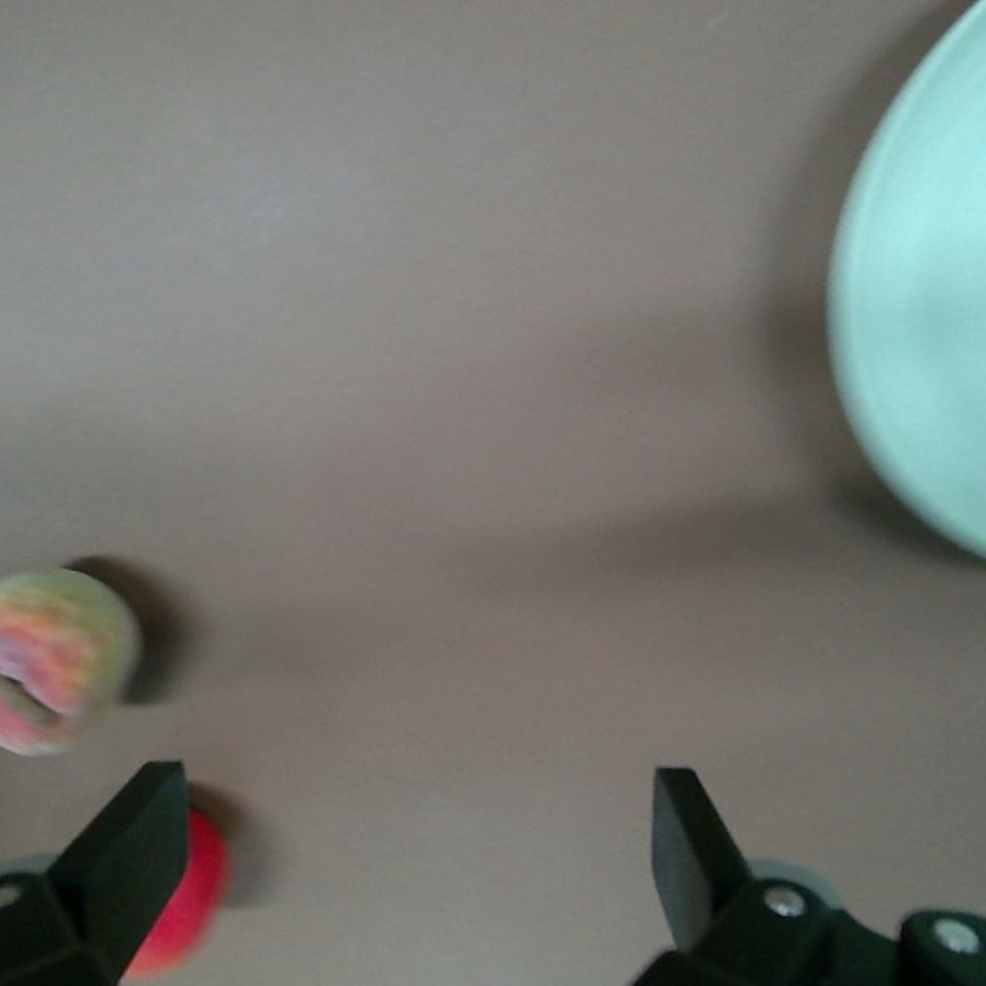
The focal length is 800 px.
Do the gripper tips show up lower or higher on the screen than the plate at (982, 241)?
lower
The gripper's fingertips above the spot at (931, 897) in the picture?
yes
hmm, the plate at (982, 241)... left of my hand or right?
right
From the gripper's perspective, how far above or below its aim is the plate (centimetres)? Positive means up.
13.6
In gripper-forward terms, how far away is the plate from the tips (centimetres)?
13.2
